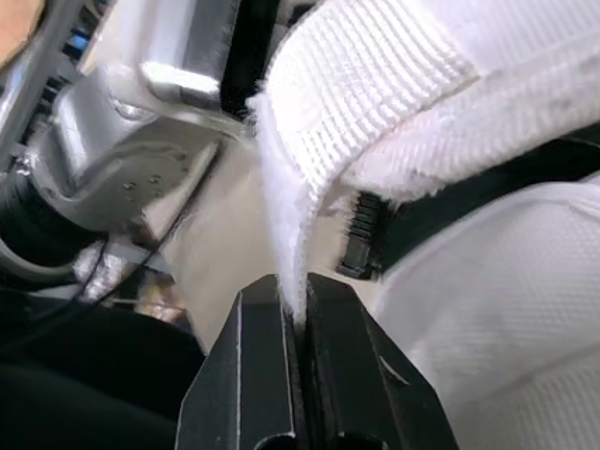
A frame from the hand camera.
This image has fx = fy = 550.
How far is the point @ <366, 62> from me, looking through this camera? No need to be exact. Roughly 79 millimetres from the viewpoint.
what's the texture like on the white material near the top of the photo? it has fine raised ribs running across it, like a coarse knit or weave.
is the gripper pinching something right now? yes, some white fabric
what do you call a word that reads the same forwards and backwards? a palindrome
how about point <578, 421>, is it farther than 33 millimetres from the camera Yes
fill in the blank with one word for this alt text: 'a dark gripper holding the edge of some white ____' fabric
